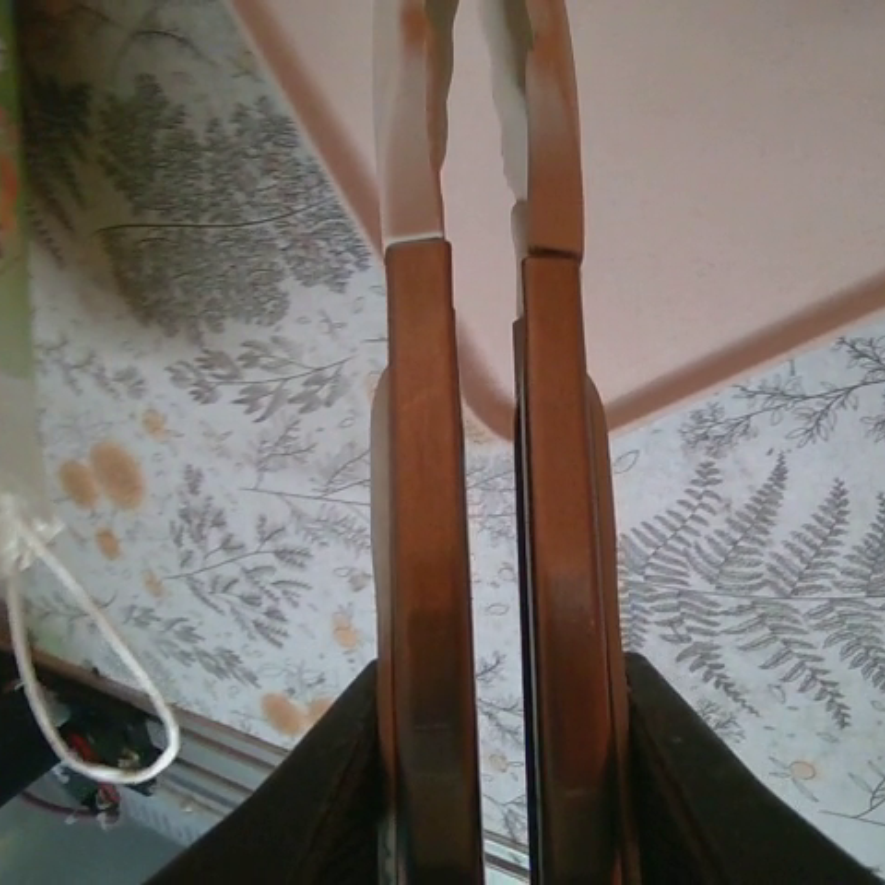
Compared with the fingertips, the beige tray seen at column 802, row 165 sits off to the side by 0.080 m right.
Along where the gripper points, the separation between its tips and the beige tray is 0.131 m.
